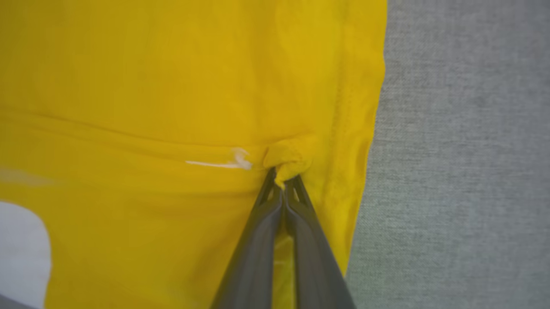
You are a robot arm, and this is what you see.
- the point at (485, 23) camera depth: 8.7 centimeters
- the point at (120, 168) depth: 9.4 centimeters
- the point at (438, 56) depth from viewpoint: 8.8 centimeters
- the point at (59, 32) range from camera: 9.1 centimeters
